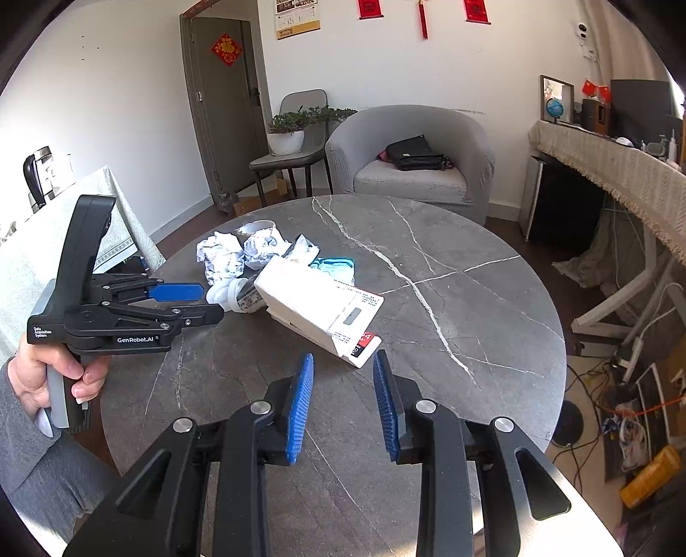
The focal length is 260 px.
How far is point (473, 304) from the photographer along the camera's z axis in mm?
207

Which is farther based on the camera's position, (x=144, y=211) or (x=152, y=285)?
(x=144, y=211)

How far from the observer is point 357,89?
1264mm

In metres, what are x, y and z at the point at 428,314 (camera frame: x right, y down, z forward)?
(0.070, 0.021, 0.206)

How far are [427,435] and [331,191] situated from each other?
1.71 metres

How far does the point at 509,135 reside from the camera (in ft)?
3.64

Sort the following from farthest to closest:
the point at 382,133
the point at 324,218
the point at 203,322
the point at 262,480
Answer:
the point at 382,133
the point at 324,218
the point at 203,322
the point at 262,480

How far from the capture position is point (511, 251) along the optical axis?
0.866ft

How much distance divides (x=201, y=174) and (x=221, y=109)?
687 mm

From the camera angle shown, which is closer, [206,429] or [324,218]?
[206,429]

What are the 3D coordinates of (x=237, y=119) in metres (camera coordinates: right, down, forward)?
(-1.069, -1.727, 2.115)

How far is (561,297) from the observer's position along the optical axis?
0.87m

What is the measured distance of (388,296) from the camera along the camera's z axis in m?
0.23

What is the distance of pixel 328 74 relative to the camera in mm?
1241

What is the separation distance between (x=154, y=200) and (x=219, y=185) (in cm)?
70.1

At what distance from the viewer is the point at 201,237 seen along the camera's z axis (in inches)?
14.73

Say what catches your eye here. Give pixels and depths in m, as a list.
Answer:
- white carton [317, 308]: 0.146 m

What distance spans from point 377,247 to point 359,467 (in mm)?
226
